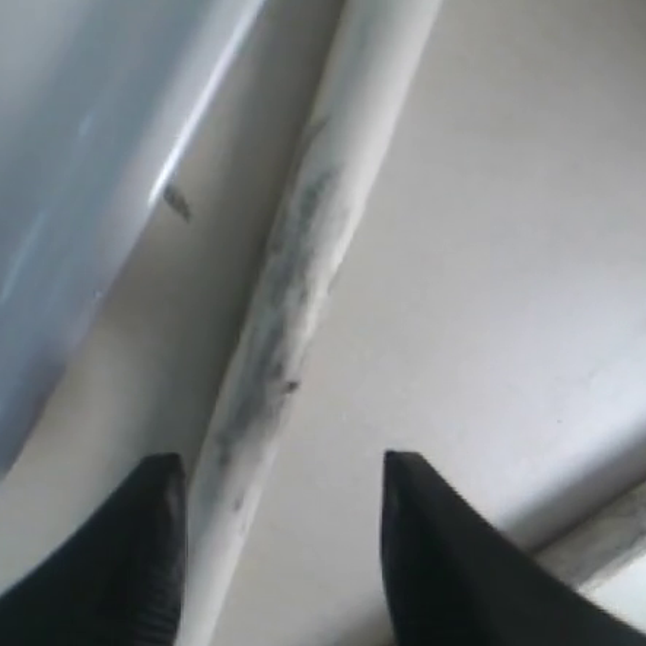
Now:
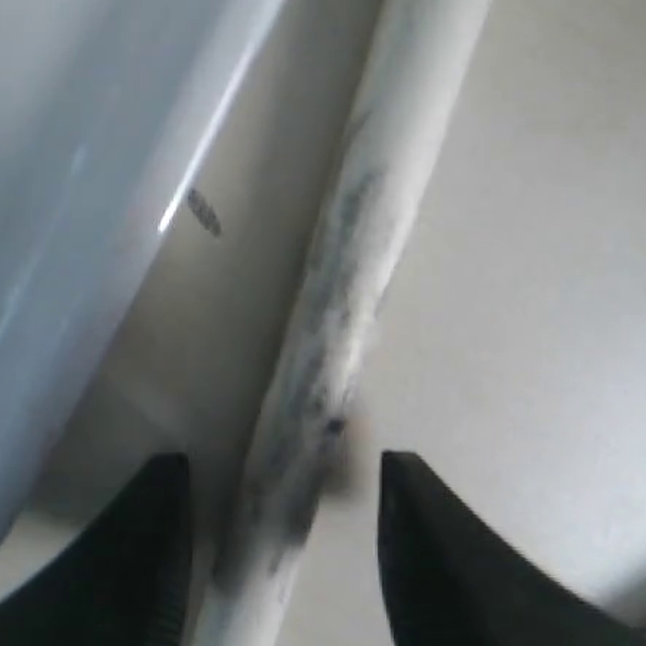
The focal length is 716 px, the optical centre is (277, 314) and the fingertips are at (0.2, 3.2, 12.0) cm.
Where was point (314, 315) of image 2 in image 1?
[275, 292]
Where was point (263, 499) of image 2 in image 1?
[228, 448]
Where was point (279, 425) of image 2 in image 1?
[243, 385]
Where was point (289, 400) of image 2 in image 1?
[253, 364]
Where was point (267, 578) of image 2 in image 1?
[231, 514]
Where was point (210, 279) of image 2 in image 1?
[183, 257]
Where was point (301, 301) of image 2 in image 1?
[263, 279]
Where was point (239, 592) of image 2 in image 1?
[207, 527]
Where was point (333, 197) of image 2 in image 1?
[293, 191]
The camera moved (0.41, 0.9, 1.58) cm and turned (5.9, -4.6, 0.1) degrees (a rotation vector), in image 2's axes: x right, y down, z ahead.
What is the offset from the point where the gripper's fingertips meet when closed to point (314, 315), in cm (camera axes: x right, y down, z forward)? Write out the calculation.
In image 1: (275, 292)
Lens distortion: small
With the camera's turn undone = (275, 292) rotated by (-5.9, 4.6, -0.1) degrees = (333, 366)
Parallax in y = 366 - 315 = 51 px
Pixels from centre = 366 - 314 = 52 px
Depth = (focal length * move down - pixels from centre * move ahead) / parallax = (716 * 0.9 - 52 * 1.58) / 51 = (644.4 - 82.16) / 51 = 562.24 / 51 = 11.0 cm
Right of the camera = (x - centre x) * depth / focal length = (314 - 277) * 11.0 / 716 = 0.6 cm
Down from the camera = (y - centre y) * depth / focal length = (315 - 314) * 11.0 / 716 = 0.0 cm
Offset = (right, down, depth) - fingertips = (0.6, 0.0, 11.0) - (0.2, 3.2, 12.0) = (0.4, -3.2, -1.0) cm
Between the fingers? no
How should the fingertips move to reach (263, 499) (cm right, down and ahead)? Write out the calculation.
In image 1: (228, 448)
Lens distortion: small
With the camera's turn undone = (228, 448) rotated by (-5.9, 4.6, -0.1) degrees = (285, 526)
Parallax in y = 526 - 499 = 27 px
Pixels from centre = 526 - 314 = 212 px
Depth = (focal length * move down - pixels from centre * move ahead) / parallax = (716 * 0.9 - 212 * 1.58) / 27 = (644.4 - 334.96) / 27 = 309.44 / 27 = 11.5 cm
Right of the camera = (x - centre x) * depth / focal length = (263 - 277) * 11.5 / 716 = -0.2 cm
Down from the camera = (y - centre y) * depth / focal length = (499 - 314) * 11.5 / 716 = 3.0 cm
Offset = (right, down, depth) - fingertips = (-0.2, 3.0, 11.5) - (0.2, 3.2, 12.0) = (-0.4, -0.2, -0.5) cm
Between the fingers? yes
